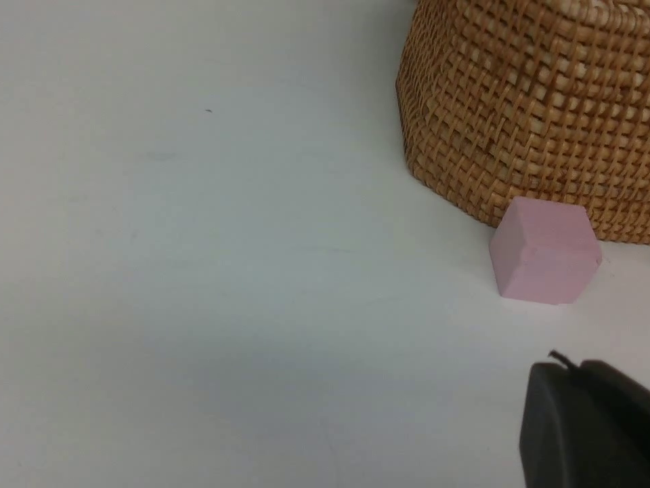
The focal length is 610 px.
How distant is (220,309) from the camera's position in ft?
0.831

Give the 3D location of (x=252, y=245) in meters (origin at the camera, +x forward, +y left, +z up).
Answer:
(0.281, 0.033, -0.001)

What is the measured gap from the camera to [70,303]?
24.3 centimetres

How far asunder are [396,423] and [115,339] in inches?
4.39

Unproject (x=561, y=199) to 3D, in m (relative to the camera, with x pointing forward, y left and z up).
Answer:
(0.301, -0.116, 0.022)

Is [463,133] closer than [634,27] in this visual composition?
No

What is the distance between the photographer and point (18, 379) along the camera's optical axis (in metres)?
0.217

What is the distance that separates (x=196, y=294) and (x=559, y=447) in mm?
188

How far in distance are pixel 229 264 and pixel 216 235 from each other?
0.019m

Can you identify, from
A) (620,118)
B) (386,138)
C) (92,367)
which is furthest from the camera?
(386,138)

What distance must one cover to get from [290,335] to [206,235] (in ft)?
0.214

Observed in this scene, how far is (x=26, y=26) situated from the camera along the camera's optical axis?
1.226ft

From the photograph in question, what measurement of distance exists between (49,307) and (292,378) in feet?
0.323

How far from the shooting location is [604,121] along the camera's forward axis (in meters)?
0.269

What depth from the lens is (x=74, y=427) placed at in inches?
8.20

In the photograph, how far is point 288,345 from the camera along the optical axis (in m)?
0.247

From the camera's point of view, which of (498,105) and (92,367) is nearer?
(92,367)

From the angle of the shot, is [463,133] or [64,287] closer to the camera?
[64,287]

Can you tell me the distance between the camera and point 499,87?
0.276 metres

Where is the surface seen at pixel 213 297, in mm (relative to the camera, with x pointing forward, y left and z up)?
(257, 47, -22)

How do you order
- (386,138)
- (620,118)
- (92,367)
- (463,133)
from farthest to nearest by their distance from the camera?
(386,138) > (463,133) > (620,118) > (92,367)

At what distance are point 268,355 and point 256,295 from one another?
3.1cm

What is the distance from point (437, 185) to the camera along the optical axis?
326 mm
